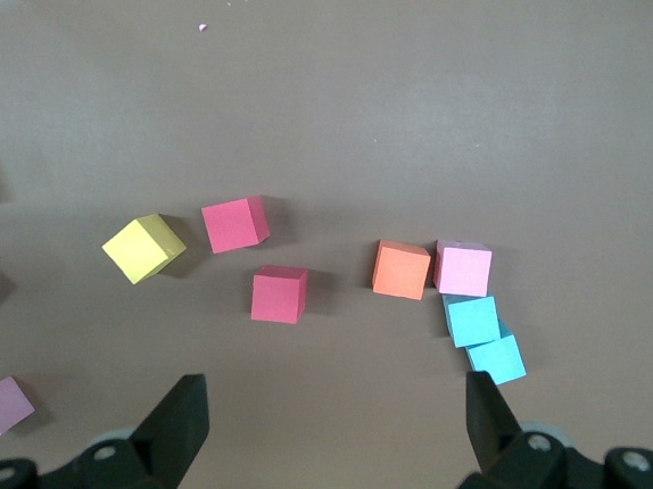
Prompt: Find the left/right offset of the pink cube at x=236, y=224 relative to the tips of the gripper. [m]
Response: Close to 0.148 meters to the left.

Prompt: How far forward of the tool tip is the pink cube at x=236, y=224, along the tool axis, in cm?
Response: Roughly 38.8 centimeters ahead of the tips.

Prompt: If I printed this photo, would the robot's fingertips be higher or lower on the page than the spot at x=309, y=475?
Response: The robot's fingertips are higher in the photo.

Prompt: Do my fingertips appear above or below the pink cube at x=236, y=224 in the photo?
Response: In the photo, the fingertips are below the pink cube at x=236, y=224.

